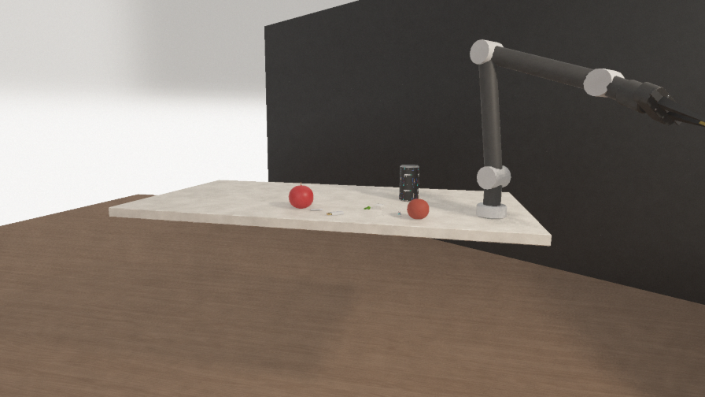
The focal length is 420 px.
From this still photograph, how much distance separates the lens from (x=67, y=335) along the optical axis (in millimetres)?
2276

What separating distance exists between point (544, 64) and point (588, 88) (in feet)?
0.410

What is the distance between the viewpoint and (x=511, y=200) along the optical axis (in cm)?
147.1

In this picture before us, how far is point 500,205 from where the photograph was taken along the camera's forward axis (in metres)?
1.187

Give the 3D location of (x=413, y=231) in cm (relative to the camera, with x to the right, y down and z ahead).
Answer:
(15.9, 8.5, 108.9)

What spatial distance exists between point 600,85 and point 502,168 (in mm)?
311

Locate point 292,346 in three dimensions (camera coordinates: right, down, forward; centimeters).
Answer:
(-31.8, 77.9, 220.0)

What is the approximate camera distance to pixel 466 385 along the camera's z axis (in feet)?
6.190

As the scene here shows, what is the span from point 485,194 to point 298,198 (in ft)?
1.787

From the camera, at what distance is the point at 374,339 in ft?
7.489

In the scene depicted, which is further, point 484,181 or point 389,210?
point 389,210

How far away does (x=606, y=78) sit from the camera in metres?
0.980

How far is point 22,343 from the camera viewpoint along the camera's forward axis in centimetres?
219.8

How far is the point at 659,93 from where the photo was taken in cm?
85.0

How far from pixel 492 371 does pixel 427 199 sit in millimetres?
1060

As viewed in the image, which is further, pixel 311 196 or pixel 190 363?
pixel 190 363

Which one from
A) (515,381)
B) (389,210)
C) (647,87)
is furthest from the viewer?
(515,381)

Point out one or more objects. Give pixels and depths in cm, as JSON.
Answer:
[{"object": "can", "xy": [408, 182], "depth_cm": 140.4}]
